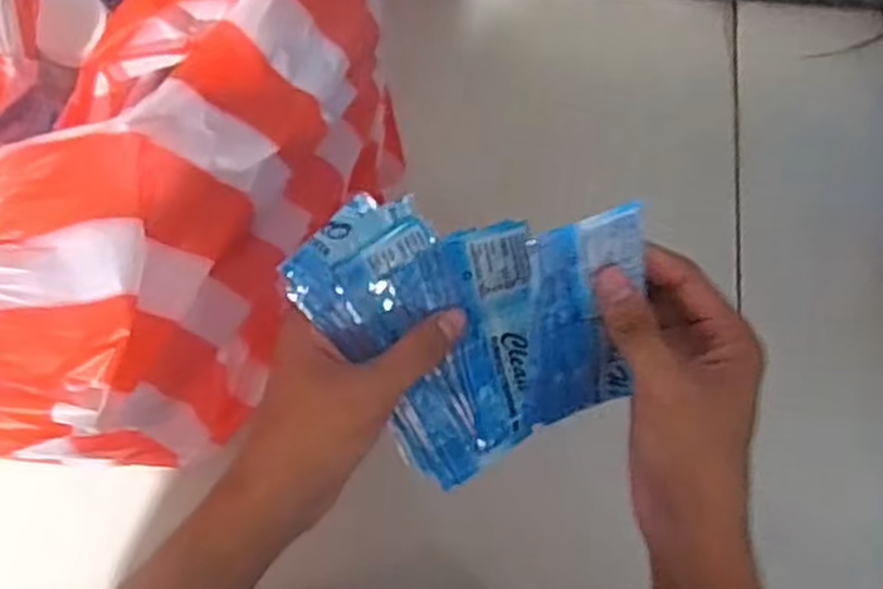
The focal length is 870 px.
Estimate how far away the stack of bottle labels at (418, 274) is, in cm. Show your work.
Endpoints: (281, 277), (644, 277)
Physical size ≈ 16.1 cm
Size in the image = 644 - 281 = 363 px
Distance = focal length · physical size / size in the image = 870 · 16.1 / 363 = 38.6 cm
